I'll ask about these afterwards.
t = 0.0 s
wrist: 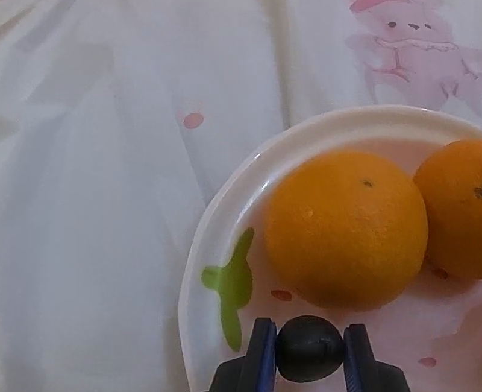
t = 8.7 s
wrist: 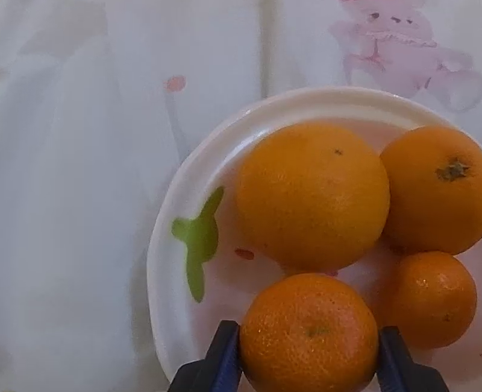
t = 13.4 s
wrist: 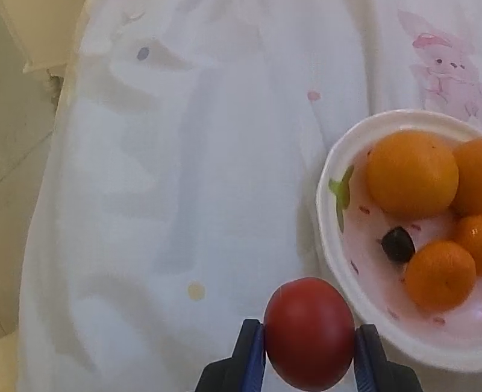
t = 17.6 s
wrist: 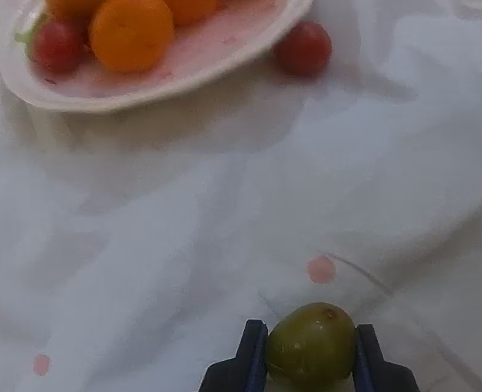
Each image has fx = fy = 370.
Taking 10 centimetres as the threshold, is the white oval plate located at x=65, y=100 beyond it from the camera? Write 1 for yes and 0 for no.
1
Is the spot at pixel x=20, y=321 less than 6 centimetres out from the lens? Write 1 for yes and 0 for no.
0
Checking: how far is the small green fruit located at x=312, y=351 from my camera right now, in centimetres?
10.0 centimetres
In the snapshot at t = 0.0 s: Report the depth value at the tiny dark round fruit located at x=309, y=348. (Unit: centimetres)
10.3 centimetres
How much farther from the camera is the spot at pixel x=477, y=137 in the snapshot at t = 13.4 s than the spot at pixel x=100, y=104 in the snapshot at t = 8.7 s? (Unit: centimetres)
7.8 centimetres
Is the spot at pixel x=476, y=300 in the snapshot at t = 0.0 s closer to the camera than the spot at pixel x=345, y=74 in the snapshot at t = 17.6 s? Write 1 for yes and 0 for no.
1
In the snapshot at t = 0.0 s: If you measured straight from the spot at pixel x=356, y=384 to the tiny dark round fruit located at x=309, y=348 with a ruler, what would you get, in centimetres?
2.3 centimetres
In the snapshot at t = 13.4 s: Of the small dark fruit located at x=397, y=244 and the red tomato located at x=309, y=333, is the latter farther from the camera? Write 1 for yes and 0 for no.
0
